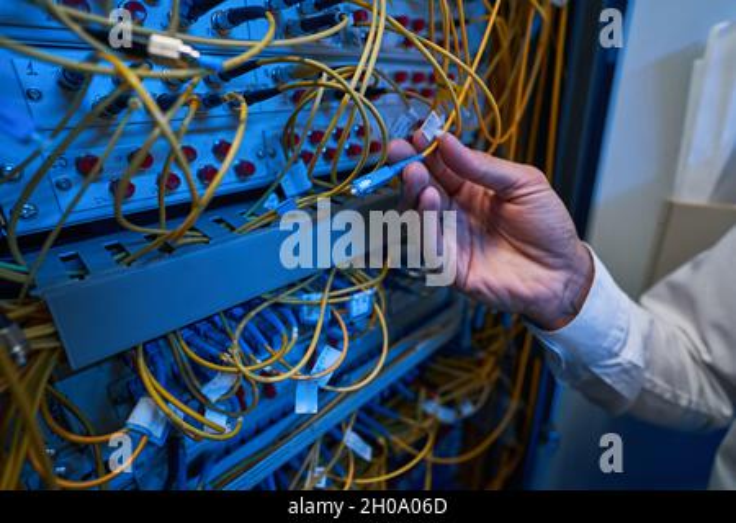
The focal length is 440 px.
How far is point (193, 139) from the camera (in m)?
0.367
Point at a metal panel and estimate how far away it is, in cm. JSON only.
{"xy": [164, 288], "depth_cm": 30.9}
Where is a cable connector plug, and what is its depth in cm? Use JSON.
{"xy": [180, 51], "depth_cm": 25.5}
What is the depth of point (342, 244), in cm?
39.6
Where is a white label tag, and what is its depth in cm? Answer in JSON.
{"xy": [149, 420], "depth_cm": 34.5}
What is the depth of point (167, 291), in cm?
31.1
